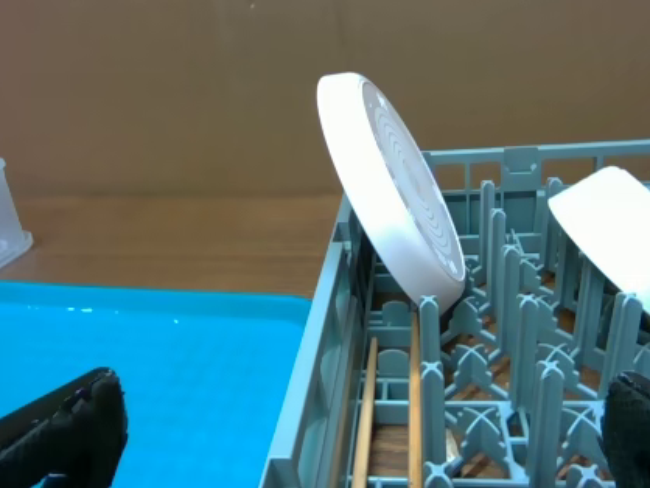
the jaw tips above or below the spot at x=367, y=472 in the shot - above
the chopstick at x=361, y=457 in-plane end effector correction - 0.1 cm left / 16.2 cm down
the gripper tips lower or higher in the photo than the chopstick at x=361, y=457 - higher
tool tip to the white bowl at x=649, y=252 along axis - 18.1 cm
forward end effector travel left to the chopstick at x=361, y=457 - 12.0 cm
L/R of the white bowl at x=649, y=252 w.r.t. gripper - right
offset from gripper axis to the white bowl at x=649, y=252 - 16.3 cm right / 6.9 cm down
